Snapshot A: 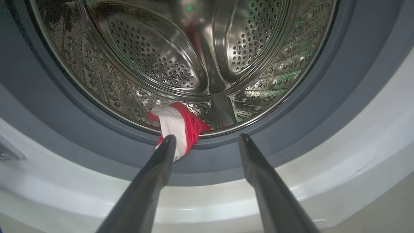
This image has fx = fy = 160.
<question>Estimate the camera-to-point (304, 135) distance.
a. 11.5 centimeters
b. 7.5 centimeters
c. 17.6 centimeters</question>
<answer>c</answer>
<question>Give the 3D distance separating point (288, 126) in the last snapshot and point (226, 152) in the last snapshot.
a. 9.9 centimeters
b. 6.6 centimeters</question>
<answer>a</answer>
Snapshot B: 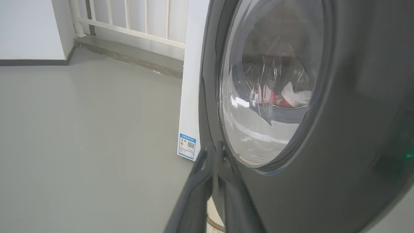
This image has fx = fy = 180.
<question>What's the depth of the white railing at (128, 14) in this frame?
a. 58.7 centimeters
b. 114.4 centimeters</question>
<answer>b</answer>
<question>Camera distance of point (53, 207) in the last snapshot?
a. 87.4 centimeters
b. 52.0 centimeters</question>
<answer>b</answer>
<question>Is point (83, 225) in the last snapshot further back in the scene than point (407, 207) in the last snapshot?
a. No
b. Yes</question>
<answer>a</answer>
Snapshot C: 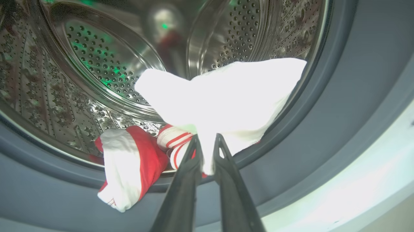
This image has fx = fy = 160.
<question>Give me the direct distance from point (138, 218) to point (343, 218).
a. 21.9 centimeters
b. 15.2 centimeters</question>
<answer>a</answer>
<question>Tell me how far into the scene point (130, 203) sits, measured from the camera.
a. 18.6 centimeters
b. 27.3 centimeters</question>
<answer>a</answer>
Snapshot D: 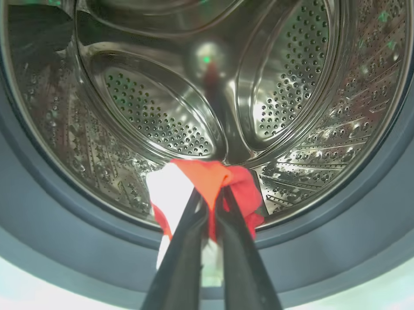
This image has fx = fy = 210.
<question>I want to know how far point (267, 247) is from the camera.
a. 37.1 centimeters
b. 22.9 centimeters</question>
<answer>b</answer>
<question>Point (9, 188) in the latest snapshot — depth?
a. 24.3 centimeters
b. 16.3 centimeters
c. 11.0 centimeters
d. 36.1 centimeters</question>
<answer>b</answer>
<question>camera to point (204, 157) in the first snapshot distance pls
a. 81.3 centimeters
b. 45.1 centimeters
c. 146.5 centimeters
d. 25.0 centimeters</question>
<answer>d</answer>
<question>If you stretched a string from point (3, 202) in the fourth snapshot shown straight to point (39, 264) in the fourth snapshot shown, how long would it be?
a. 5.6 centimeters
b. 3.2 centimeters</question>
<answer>a</answer>
